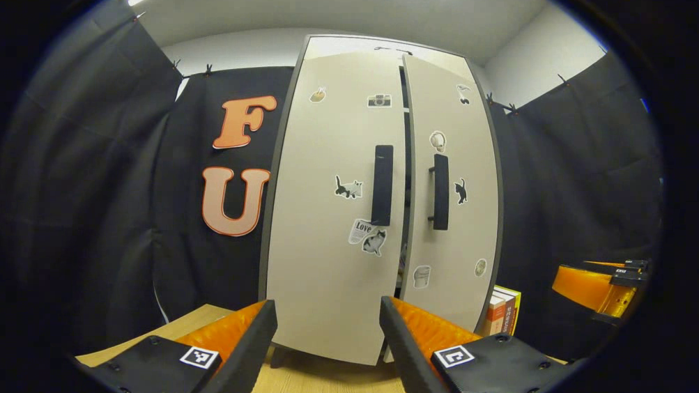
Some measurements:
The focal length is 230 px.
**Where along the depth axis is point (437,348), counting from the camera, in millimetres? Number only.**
76

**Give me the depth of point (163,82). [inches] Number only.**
27.5

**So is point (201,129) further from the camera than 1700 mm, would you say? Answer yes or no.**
no

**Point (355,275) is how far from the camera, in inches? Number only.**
13.8

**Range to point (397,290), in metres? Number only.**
0.336

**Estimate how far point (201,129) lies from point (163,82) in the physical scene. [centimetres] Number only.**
42.2

